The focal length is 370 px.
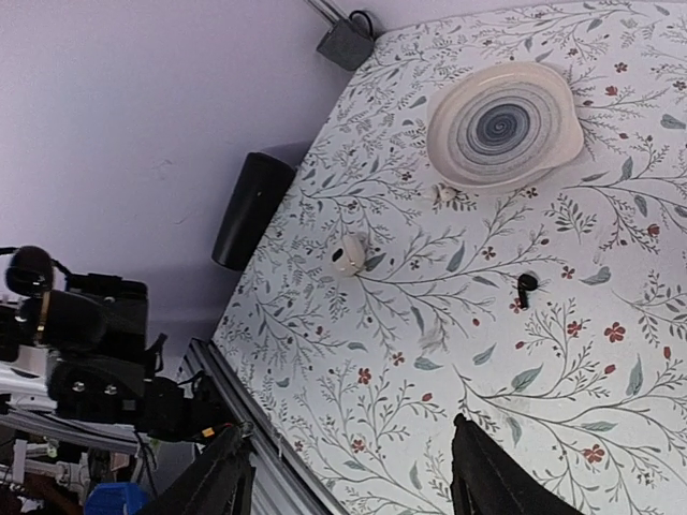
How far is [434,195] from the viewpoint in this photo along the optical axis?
0.41m

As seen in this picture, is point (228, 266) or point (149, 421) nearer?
point (149, 421)

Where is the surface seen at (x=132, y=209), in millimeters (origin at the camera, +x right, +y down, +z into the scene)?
(-373, -80, 567)

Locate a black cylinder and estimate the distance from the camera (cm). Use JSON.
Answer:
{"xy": [252, 209], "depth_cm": 62.8}

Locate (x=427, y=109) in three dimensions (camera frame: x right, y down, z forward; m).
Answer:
(0.107, -0.188, 0.440)

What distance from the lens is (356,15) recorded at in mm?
629

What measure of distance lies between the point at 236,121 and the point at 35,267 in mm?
598

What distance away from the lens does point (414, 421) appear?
0.32m

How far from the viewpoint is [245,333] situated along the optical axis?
57.2 cm

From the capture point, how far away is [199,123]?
1.959 feet

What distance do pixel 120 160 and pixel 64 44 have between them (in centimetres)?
23.4

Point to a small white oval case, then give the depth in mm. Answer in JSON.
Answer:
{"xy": [346, 256], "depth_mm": 442}

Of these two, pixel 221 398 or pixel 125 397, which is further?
pixel 221 398

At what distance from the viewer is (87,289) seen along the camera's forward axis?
21.2cm

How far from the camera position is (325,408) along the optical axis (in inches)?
15.72

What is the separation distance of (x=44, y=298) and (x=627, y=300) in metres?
0.36

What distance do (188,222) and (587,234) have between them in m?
0.62

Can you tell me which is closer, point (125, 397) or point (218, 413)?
point (125, 397)

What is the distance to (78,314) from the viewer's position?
116 millimetres
